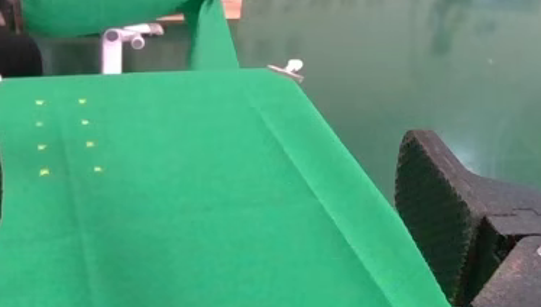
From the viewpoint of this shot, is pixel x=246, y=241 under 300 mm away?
No
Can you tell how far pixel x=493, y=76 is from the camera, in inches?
88.0 in
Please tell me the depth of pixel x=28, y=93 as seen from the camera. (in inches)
38.3 in
